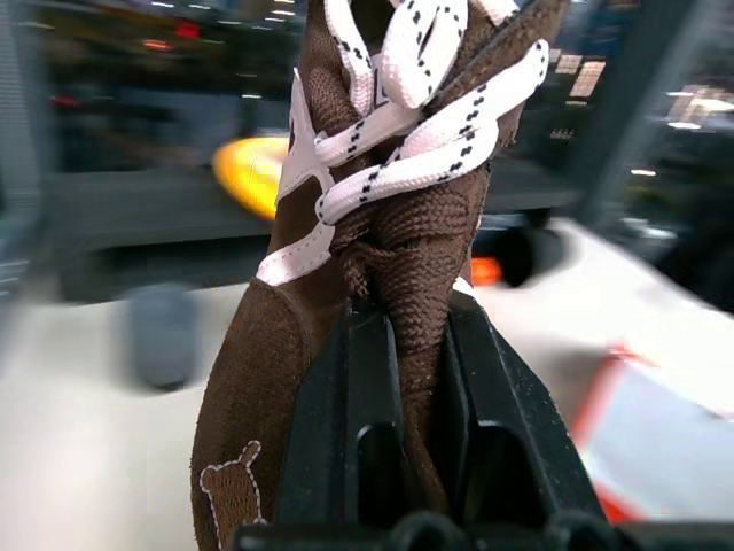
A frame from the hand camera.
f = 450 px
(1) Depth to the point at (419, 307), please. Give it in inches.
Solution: About 2.9 in from the camera.
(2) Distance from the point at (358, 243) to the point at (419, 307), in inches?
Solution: Looks like 0.7 in.
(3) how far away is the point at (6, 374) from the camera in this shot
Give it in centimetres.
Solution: Depth: 32.3 cm.
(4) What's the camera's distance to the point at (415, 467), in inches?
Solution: 2.5 in or so.
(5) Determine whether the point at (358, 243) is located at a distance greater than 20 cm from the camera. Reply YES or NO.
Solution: NO.
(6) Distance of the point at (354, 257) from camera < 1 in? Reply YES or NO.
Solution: NO.
